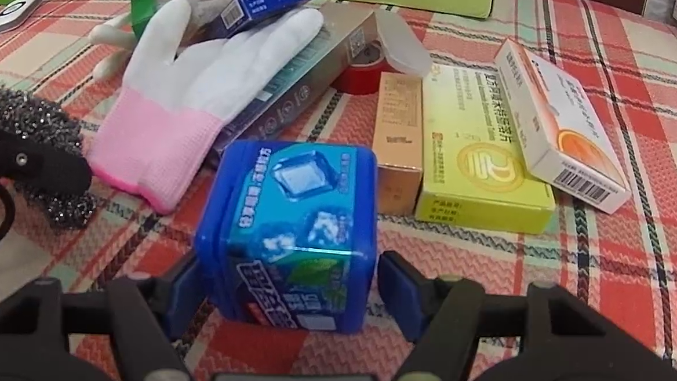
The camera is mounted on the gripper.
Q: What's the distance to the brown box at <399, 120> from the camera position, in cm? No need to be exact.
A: Around 21 centimetres.
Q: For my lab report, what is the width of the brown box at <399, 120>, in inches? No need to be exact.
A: About 1 inch, judging by the image.
